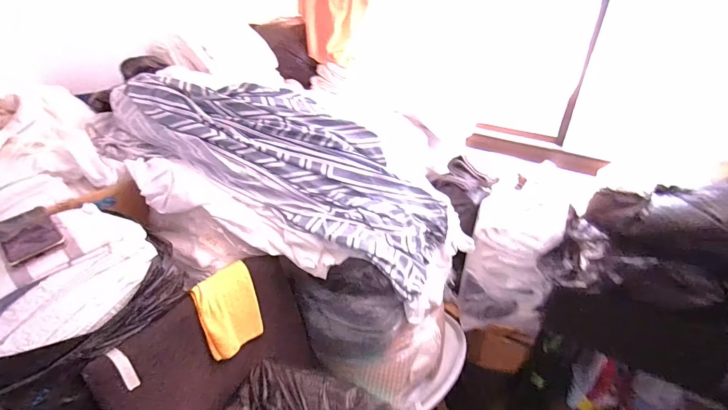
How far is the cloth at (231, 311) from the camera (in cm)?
77.8
